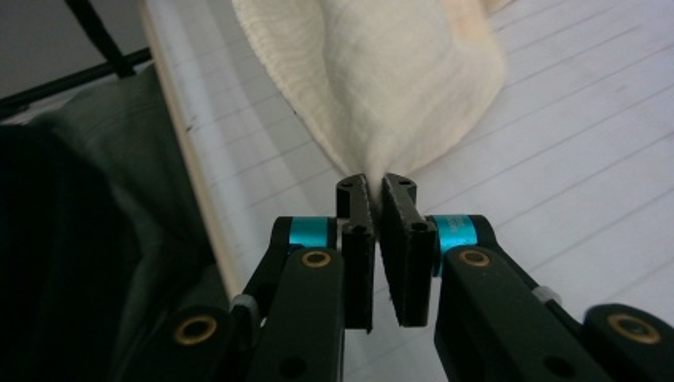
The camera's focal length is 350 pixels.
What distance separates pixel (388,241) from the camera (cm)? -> 9.5 cm.
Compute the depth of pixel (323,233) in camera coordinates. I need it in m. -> 0.083 m.
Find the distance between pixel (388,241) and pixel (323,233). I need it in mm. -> 21 mm.
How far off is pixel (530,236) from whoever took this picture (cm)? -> 13.3 cm.
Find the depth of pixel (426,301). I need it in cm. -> 8.1 cm.
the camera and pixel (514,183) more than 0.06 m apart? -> Yes.
